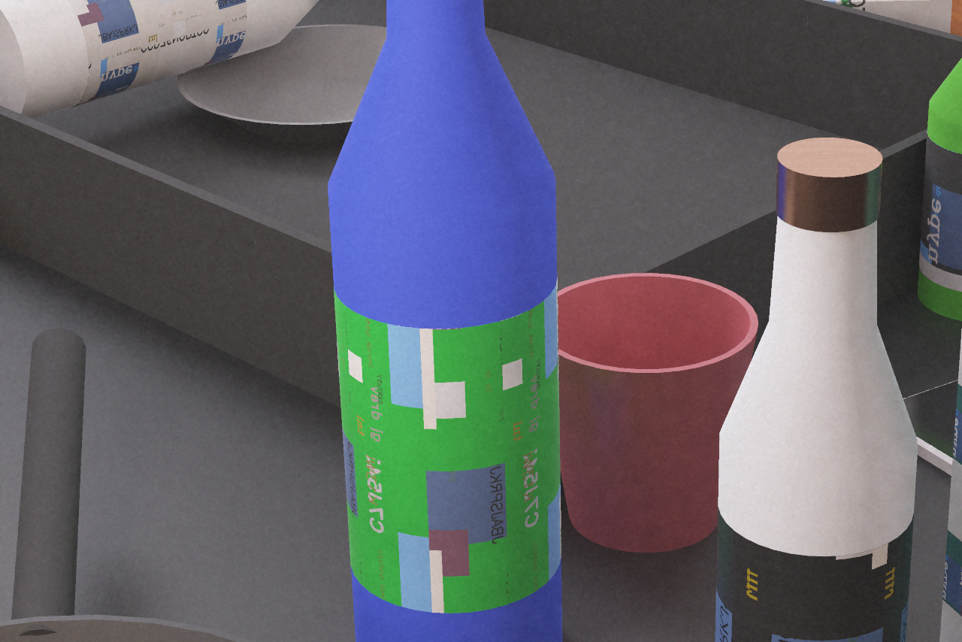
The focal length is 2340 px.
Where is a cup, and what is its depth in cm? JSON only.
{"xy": [647, 417], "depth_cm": 88.0}
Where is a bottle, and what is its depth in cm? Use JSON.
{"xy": [818, 428], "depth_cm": 68.6}
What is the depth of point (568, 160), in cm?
127.2
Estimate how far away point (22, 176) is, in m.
1.16
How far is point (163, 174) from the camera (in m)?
1.08
